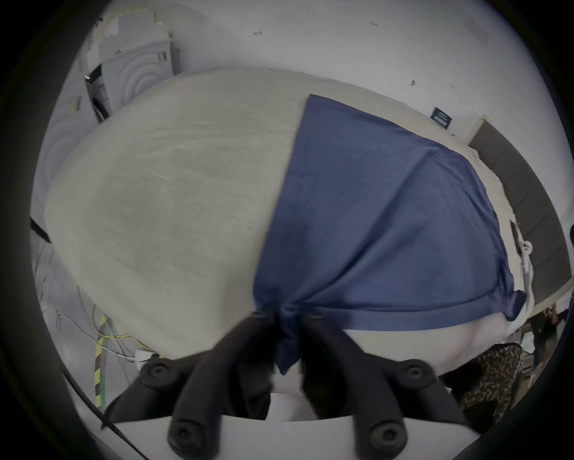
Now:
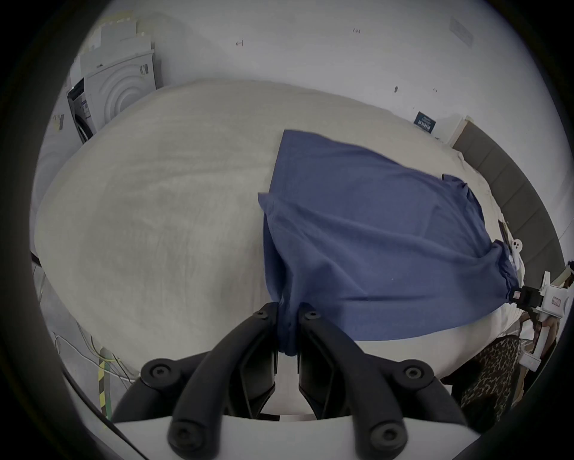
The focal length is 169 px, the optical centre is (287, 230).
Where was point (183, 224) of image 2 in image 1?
[196, 177]
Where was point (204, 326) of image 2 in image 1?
[203, 272]
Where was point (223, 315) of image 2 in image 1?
[225, 260]
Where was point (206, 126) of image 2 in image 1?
[225, 102]
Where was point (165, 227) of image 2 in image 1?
[178, 179]
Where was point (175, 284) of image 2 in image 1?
[181, 229]
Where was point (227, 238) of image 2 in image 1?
[238, 189]
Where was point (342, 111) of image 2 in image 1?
[359, 98]
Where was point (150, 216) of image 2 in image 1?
[164, 172]
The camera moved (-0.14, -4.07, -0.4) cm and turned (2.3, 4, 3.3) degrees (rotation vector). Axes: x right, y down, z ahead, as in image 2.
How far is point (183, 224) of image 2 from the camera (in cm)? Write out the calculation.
In image 1: (196, 177)
Lens distortion: too large to triangulate
Depth by eye: about 16.8 cm
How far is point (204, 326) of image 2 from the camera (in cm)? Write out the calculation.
In image 1: (203, 272)
Lens distortion: too large to triangulate
Depth by eye: about 11.9 cm
